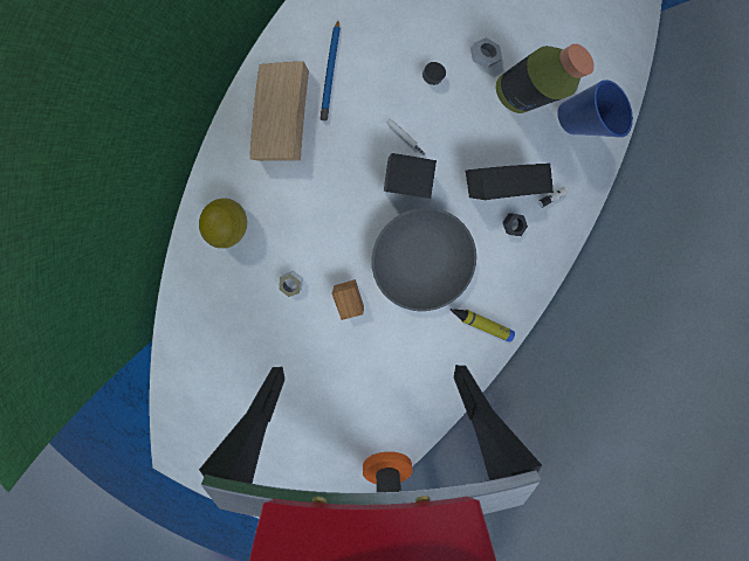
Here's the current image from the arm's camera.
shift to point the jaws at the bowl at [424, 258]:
6.5 centimetres to the right, then 1.4 centimetres up.
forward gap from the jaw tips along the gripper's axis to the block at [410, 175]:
14.8 centimetres.
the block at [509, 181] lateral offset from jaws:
14.4 centimetres to the right.
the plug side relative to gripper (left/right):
Right.
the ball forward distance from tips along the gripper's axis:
14.2 centimetres.
